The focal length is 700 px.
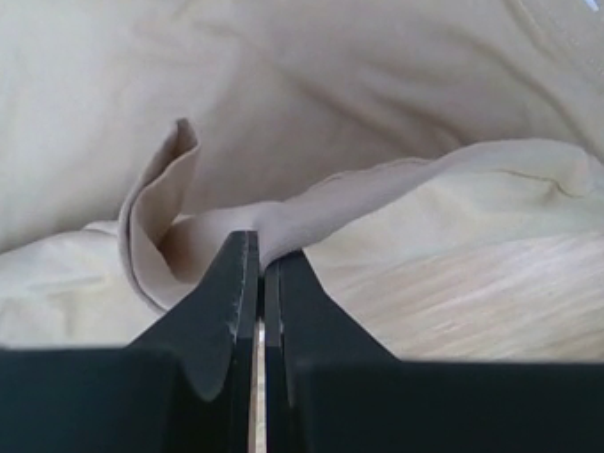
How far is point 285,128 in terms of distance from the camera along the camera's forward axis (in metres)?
0.385

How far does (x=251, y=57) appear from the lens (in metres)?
0.380

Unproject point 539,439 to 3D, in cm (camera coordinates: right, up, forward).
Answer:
(1.1, -1.0, 3.3)

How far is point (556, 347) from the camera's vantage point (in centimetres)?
36.9

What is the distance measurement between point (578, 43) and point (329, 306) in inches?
10.85

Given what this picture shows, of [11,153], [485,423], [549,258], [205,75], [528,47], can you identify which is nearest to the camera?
[485,423]

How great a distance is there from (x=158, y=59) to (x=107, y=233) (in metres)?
0.112

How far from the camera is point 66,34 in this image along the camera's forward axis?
1.363 ft

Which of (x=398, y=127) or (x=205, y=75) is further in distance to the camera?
(x=205, y=75)

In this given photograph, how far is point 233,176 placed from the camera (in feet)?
1.322

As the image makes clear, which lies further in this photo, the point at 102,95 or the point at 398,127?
the point at 102,95

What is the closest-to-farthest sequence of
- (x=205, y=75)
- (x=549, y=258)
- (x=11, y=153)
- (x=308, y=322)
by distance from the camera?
1. (x=308, y=322)
2. (x=549, y=258)
3. (x=205, y=75)
4. (x=11, y=153)

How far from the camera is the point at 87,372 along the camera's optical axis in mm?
35

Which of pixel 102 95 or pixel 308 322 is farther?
pixel 102 95

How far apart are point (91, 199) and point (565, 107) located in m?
0.286

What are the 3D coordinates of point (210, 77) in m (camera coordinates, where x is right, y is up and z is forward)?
(-0.053, 0.086, 0.392)

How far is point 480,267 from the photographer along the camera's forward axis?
1.215 feet

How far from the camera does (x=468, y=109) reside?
1.148 feet

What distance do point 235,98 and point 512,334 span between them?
0.197 meters

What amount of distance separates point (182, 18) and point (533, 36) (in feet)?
0.627

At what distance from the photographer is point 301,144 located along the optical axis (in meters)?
0.385

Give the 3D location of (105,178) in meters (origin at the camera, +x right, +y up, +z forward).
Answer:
(-0.124, 0.030, 0.434)
